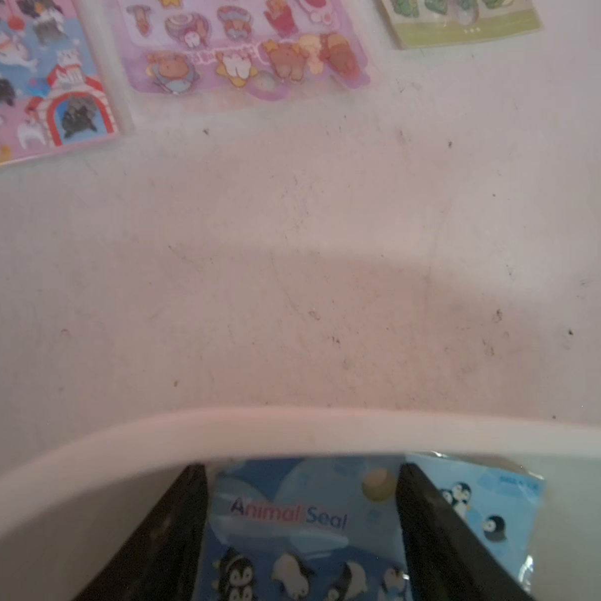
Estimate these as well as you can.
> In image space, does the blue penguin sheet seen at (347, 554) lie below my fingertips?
yes
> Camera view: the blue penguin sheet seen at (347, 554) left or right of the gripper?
right
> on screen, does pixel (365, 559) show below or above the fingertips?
below
